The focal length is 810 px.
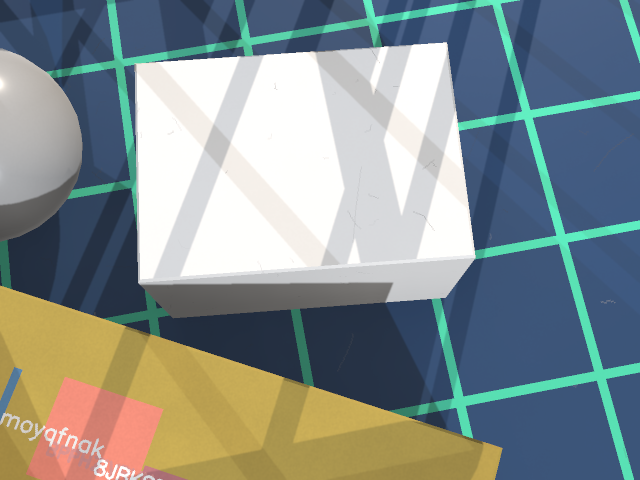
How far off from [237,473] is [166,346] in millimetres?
39

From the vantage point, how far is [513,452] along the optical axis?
280 mm

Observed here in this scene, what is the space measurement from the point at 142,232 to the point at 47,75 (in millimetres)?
75

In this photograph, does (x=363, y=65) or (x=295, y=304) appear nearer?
(x=363, y=65)

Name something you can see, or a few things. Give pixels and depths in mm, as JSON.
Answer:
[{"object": "box", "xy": [299, 180], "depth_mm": 244}]

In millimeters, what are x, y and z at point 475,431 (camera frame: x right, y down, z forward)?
(54, 67, 282)

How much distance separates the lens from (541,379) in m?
0.29

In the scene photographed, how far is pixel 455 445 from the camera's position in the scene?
0.21m

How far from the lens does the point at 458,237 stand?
239 millimetres

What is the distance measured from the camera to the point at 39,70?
0.27 m

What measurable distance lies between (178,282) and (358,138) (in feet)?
0.23

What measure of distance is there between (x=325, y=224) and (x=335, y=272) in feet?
0.05

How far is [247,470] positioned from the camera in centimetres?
21.3

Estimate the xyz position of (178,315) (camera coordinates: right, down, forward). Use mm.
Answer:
(-50, 27, 288)

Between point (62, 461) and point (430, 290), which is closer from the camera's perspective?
point (62, 461)

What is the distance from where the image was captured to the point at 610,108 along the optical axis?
12.43 inches

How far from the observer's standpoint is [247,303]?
27.7cm
